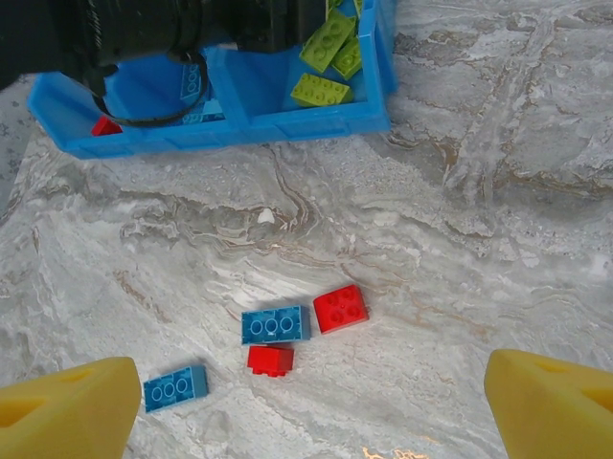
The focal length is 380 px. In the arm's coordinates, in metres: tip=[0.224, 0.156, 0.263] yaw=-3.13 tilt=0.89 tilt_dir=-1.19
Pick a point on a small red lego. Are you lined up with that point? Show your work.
Small red lego: pixel (339, 308)
Spot straight below the gripper: (435, 370)
Error right in the image ≈ -0.072 m
Error up in the image ≈ 0.055 m
Image right, in the arm's axes = (cos(yaw), sin(yaw)) = (cos(-3.13), sin(-3.13)) = (-1.000, -0.012)
Image up, in the arm's axes = (-sin(yaw), cos(yaw)) = (0.012, -1.000)
Move = error right · image right + error up · image up = -0.072 · (-1.000, -0.012) + 0.055 · (0.012, -1.000) = (0.073, -0.054) m
Goal = tip + move = (0.224, 0.156) + (0.073, -0.054) = (0.297, 0.102) m
Distance to move = √(0.073² + (-0.054)²) = 0.091 m
Lined up (within 0.02 m)? 0.091 ≥ 0.02, so no
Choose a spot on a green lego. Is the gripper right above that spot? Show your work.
Green lego: pixel (313, 91)
Spot straight below the gripper: (435, 370)
Error right in the image ≈ -0.086 m
Error up in the image ≈ 0.292 m
Image right, in the arm's axes = (cos(yaw), sin(yaw)) = (cos(-3.13), sin(-3.13)) = (-1.000, -0.012)
Image up, in the arm's axes = (-sin(yaw), cos(yaw)) = (0.012, -1.000)
Move = error right · image right + error up · image up = -0.086 · (-1.000, -0.012) + 0.292 · (0.012, -1.000) = (0.090, -0.291) m
Goal = tip + move = (0.224, 0.156) + (0.090, -0.291) = (0.314, -0.135) m
Distance to move = √(0.090² + (-0.291)²) = 0.305 m
Lined up (within 0.02 m)? 0.305 ≥ 0.02, so no
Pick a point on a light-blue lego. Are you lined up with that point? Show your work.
Light-blue lego: pixel (182, 386)
Spot straight below the gripper: (435, 370)
Error right in the image ≈ -0.244 m
Error up in the image ≈ -0.010 m
Image right, in the arm's axes = (cos(yaw), sin(yaw)) = (cos(-3.13), sin(-3.13)) = (-1.000, -0.012)
Image up, in the arm's axes = (-sin(yaw), cos(yaw)) = (0.012, -1.000)
Move = error right · image right + error up · image up = -0.244 · (-1.000, -0.012) + (-0.010) · (0.012, -1.000) = (0.244, 0.013) m
Goal = tip + move = (0.224, 0.156) + (0.244, 0.013) = (0.468, 0.169) m
Distance to move = √(0.244² + 0.013²) = 0.244 m
Lined up (within 0.02 m)? 0.244 ≥ 0.02, so no
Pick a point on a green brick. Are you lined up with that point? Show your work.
Green brick: pixel (322, 47)
Spot straight below the gripper: (435, 370)
Error right in the image ≈ -0.072 m
Error up in the image ≈ 0.347 m
Image right, in the arm's axes = (cos(yaw), sin(yaw)) = (cos(-3.13), sin(-3.13)) = (-1.000, -0.012)
Image up, in the arm's axes = (-sin(yaw), cos(yaw)) = (0.012, -1.000)
Move = error right · image right + error up · image up = -0.072 · (-1.000, -0.012) + 0.347 · (0.012, -1.000) = (0.076, -0.346) m
Goal = tip + move = (0.224, 0.156) + (0.076, -0.346) = (0.300, -0.190) m
Distance to move = √(0.076² + (-0.346)²) = 0.354 m
Lined up (within 0.02 m)? 0.354 ≥ 0.02, so no
